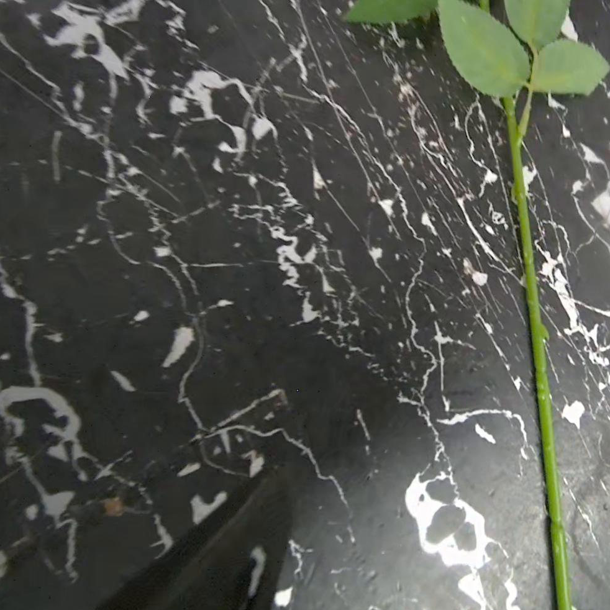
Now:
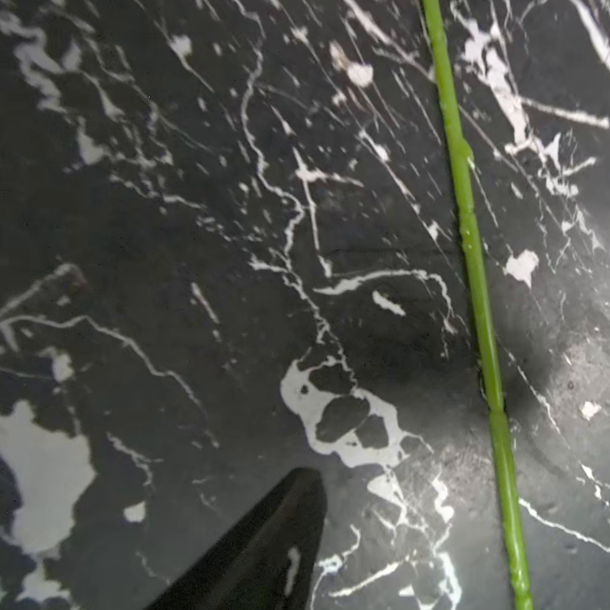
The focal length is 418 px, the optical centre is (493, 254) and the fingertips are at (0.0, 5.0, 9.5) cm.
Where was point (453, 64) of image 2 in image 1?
[536, 276]
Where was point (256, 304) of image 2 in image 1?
[397, 428]
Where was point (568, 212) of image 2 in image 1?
[603, 376]
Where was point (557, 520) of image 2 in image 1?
out of view
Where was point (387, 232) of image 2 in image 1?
[488, 381]
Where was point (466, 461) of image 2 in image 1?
[531, 566]
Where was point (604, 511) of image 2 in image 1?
out of view
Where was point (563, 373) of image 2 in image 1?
[600, 496]
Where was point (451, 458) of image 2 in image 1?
[520, 563]
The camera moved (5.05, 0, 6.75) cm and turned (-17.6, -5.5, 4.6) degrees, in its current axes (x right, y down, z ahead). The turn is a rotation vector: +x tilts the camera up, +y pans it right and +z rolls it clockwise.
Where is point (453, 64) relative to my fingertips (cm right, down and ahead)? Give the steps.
Match in image 1: (536, 276)
Lens distortion: small
Without the rotation = (536, 276) rotated by (17.6, 5.5, -4.6) degrees = (576, 139)
Shift in x = 576 - 453 = 123 px
Pixels from centre = 576 - 493 = 83 px
Depth = (focal length · move right - pixels from centre · move ahead) / shift = (418 · 5.05 - 83 · 6.75) / 123 = (2110.9 - 560.25) / 123 = 1550.65 / 123 = 12.6 cm
Right of the camera ≈ -1.2 cm
Down from the camera ≈ -5.4 cm
Offset = (right, down, depth) - fingertips = (-1.2, -5.4, 12.6) - (0.0, 5.0, 9.5) = (-1.2, -10.4, 3.1) cm
Between the fingers? no
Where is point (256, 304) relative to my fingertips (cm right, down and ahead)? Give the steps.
Match in image 1: (397, 428)
Lens distortion: small
Without the rotation = (397, 428) rotated by (17.6, 5.5, -4.6) degrees = (452, 294)
Shift in x = 452 - 256 = 196 px
Pixels from centre = 452 - 493 = -41 px
Depth = (focal length · move right - pixels from centre · move ahead) / shift = (418 · 5.05 - (-41) · 6.75) / 196 = (2110.9 - (-276.75)) / 196 = 2387.65 / 196 = 12.2 cm
Right of the camera = (x - centre x) · depth / focal length = (256 - 493) · 12.2 / 418 = -6.9 cm
Down from the camera = (y - centre y) · depth / focal length = (304 - 254) · 12.2 / 418 = 1.5 cm
Offset = (right, down, depth) - fingertips = (-6.9, 1.5, 12.2) - (0.0, 5.0, 9.5) = (-6.9, -3.5, 2.7) cm
Between the fingers? no
